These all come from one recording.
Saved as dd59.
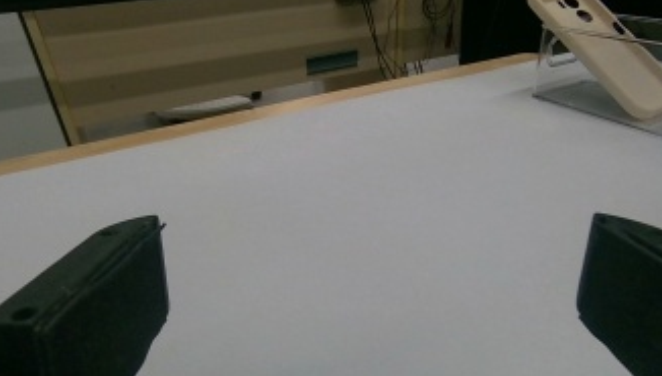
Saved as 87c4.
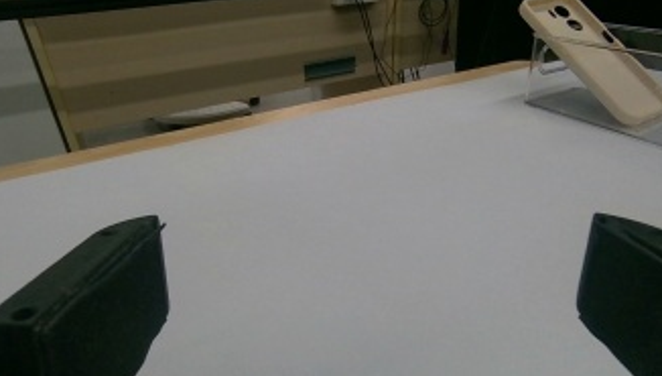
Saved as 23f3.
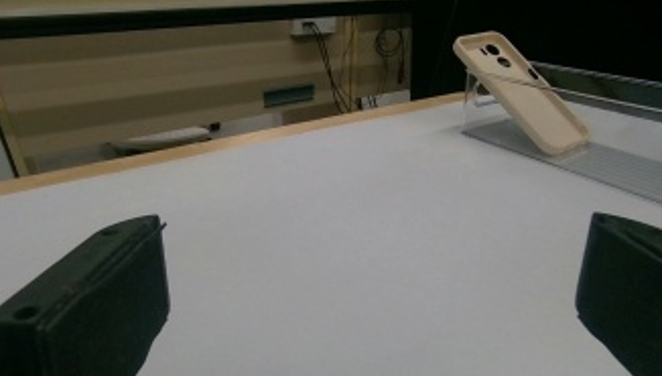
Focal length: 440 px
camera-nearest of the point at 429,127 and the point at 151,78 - The point at 429,127
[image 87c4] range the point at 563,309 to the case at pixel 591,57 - 0.324 m
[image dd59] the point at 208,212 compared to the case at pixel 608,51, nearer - The point at 208,212
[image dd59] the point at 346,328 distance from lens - 0.203 m
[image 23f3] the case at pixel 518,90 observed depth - 0.481 m
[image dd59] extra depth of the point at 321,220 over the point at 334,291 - 0.059 m
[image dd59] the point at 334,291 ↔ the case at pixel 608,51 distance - 0.381 m
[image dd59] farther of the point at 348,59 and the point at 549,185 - The point at 348,59
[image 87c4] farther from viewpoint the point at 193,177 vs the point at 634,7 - The point at 634,7
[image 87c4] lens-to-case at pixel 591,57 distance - 0.439 m
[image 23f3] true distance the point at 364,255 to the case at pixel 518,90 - 0.300 m
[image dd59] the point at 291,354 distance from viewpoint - 0.191 m
